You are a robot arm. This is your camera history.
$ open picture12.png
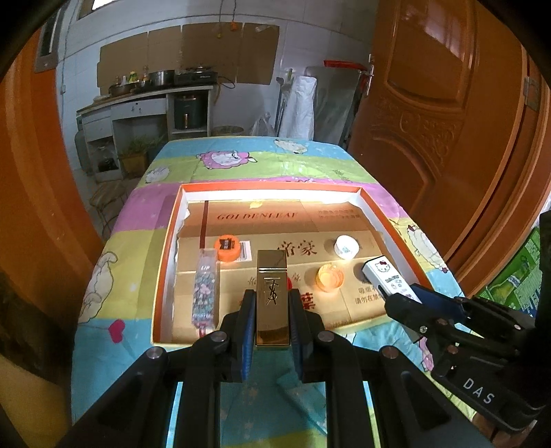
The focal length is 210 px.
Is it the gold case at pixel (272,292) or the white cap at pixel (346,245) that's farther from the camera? white cap
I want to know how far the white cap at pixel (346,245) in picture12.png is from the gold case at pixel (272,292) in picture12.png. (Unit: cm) 16.6
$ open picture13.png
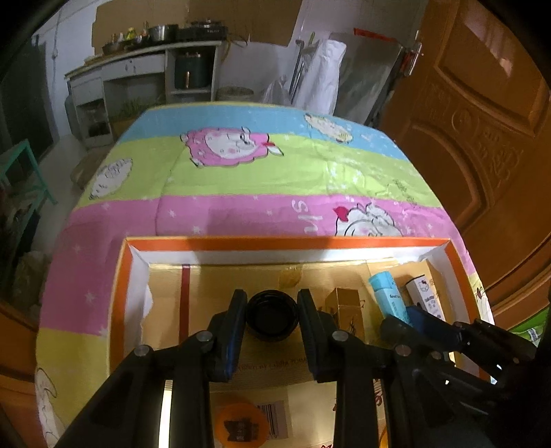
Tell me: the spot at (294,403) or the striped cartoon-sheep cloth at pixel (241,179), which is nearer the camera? spot at (294,403)
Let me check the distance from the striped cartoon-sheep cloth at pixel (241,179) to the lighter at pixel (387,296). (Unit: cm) 17.1
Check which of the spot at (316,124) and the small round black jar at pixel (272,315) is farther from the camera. spot at (316,124)
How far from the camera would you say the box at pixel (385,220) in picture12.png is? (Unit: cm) 28.8
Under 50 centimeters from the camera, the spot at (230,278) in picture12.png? yes
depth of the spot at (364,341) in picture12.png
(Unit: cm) 18.2
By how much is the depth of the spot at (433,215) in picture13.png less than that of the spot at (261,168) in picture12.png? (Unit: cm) 15.5
